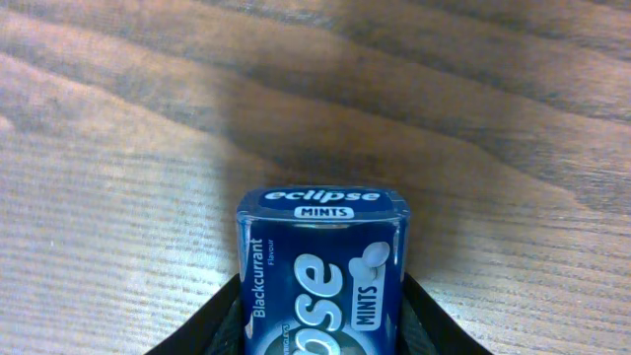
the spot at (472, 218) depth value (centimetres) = 9.0
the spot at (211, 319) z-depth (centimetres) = 6.6
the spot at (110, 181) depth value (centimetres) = 9.4
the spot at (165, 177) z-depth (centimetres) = 9.2
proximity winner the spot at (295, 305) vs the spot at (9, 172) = spot at (295, 305)
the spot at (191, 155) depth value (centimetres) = 9.0
